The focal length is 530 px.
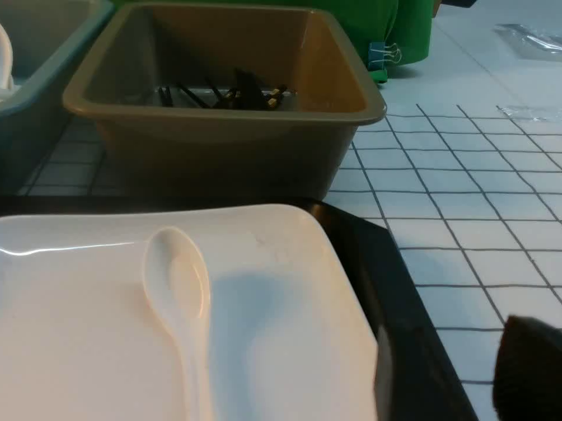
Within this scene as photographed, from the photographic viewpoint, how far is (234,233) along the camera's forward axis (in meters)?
0.375

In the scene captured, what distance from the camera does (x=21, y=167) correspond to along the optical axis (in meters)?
0.419

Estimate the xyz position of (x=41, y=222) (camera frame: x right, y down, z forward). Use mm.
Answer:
(-161, 8, 355)

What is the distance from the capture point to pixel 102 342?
0.968 ft

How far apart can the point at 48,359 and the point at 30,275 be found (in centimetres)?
7.0

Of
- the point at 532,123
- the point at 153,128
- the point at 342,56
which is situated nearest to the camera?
the point at 153,128

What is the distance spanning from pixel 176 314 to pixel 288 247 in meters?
0.093

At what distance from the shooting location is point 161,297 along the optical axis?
12.83 inches

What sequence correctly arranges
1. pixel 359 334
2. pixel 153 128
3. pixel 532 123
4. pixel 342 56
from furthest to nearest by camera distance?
pixel 532 123 → pixel 342 56 → pixel 153 128 → pixel 359 334

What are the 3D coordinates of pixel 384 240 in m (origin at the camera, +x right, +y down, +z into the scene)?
(0.070, 0.020, 0.360)

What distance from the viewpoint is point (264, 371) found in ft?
0.939

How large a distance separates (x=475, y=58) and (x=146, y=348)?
0.663 meters

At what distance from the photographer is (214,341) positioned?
0.991 feet

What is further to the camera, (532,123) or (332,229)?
(532,123)

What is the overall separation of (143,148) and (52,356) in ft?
0.519

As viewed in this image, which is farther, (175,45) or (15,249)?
(175,45)

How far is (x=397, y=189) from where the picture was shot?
467 millimetres

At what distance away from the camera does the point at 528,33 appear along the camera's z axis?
0.887 m

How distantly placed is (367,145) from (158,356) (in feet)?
1.059

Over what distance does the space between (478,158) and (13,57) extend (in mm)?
511

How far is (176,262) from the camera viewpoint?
35.3 cm

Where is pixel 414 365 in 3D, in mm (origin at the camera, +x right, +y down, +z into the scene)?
(23, 27, 92)

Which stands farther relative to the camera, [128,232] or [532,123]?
[532,123]
